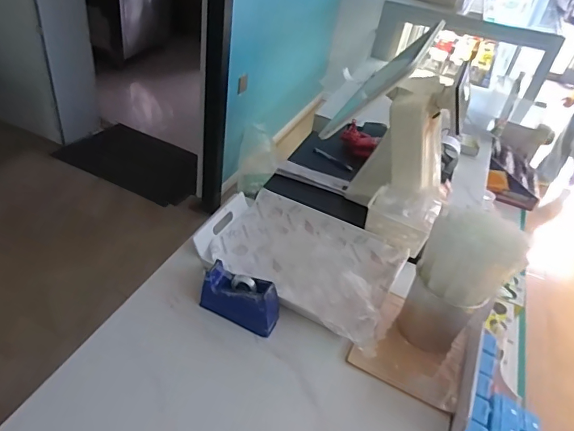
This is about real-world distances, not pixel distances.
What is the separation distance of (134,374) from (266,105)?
1.924m

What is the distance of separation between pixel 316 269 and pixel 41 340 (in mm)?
1742

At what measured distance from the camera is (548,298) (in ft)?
7.291

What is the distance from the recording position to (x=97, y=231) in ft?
7.089

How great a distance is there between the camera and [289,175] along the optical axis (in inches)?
43.33

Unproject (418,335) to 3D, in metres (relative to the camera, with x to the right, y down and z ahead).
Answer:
(0.236, 0.216, 0.801)

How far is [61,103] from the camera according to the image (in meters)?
2.174

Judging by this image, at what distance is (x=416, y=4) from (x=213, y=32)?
88.4 centimetres

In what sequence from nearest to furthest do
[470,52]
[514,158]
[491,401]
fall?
[491,401], [514,158], [470,52]

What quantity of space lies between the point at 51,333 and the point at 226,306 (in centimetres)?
170.3

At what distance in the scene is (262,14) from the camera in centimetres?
198.3

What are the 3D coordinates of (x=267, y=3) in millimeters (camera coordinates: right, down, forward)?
(-94, -978, 1988)

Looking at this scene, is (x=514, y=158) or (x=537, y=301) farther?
(x=537, y=301)

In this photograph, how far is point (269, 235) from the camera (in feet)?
3.060

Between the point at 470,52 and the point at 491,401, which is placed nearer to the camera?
the point at 491,401

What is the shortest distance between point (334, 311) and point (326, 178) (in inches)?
16.92

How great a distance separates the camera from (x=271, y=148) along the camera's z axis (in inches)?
102.39

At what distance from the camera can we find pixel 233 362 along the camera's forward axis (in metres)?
0.712

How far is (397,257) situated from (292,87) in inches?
73.35

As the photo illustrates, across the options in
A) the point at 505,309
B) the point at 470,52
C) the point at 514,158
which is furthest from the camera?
the point at 470,52

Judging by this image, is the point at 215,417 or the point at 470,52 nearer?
the point at 215,417

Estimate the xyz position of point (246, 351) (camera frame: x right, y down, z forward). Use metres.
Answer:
(-0.070, 0.231, 0.729)

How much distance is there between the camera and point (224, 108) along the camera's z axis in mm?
2007
